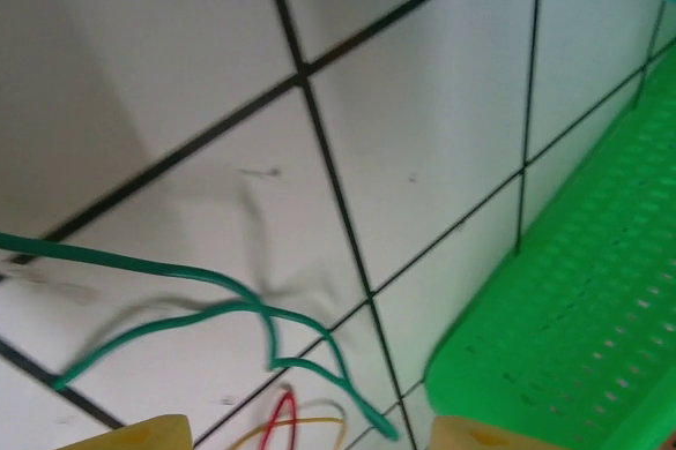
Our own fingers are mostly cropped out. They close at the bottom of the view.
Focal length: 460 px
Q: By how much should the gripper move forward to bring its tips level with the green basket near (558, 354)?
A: 99 millimeters.
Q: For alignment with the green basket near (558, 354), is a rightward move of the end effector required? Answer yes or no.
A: Yes.
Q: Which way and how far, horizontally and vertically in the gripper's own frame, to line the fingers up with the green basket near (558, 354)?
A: 114 millimeters to the right, then 54 millimeters down.
